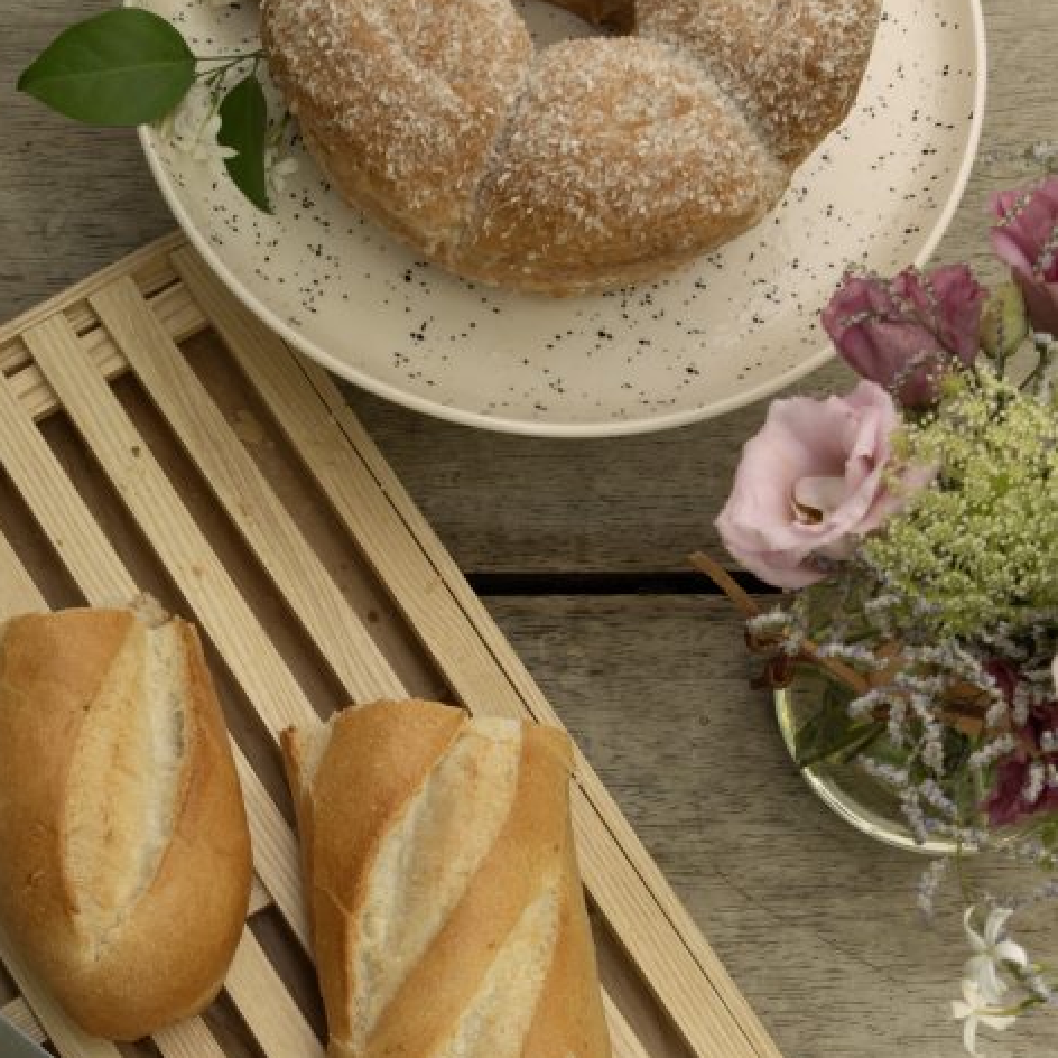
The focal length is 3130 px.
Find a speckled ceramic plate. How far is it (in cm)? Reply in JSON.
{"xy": [608, 330], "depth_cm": 93.7}
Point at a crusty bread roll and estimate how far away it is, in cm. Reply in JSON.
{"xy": [458, 938], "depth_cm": 89.5}
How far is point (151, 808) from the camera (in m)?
0.909
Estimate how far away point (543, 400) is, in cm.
93.2
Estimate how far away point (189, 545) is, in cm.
96.1
